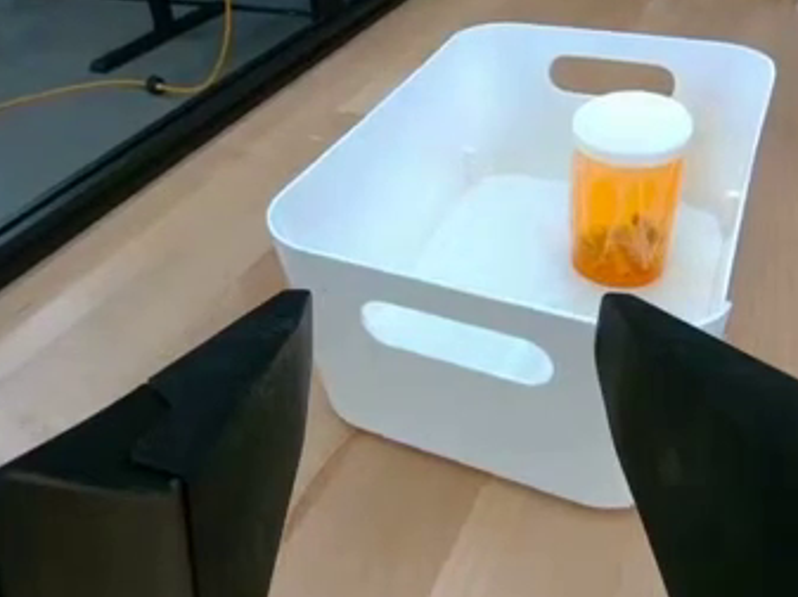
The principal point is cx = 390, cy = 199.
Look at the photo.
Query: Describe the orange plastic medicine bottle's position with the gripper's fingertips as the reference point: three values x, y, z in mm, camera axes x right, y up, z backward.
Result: (84, 48, -188)
